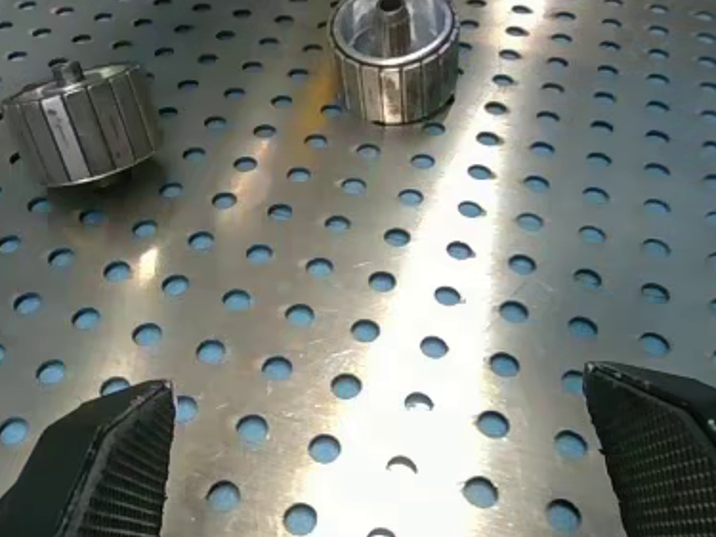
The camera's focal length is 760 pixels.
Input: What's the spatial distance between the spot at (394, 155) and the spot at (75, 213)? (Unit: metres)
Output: 0.086 metres
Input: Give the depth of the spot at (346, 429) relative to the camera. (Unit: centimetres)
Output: 14.8 centimetres
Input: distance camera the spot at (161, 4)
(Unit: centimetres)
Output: 26.4 centimetres
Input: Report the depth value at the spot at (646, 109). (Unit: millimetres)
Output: 224 millimetres
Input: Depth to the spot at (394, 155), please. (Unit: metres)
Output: 0.208 metres
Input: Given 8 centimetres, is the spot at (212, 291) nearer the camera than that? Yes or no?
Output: no
